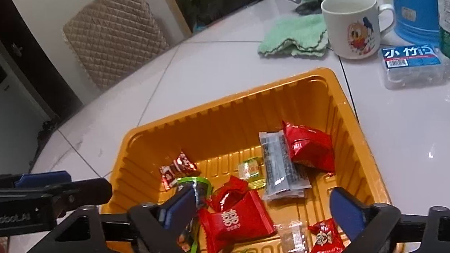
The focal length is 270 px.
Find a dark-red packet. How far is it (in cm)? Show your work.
Location: (309, 146)
Endpoints: (303, 164), (313, 128)
Size in the image = √((313 − 303)² + (164 − 128)²) = 37 px
Real size ≈ 3.7 cm
Distance = focal length × real size / size in the image = 270 × 3.7 / 37 = 27.0 cm
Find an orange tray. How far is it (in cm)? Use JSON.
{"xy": [218, 132], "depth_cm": 32.4}
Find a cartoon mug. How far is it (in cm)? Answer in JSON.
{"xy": [351, 14], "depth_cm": 32.7}
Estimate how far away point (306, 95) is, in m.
0.30
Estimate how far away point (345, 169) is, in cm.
23.7
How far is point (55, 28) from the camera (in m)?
1.07
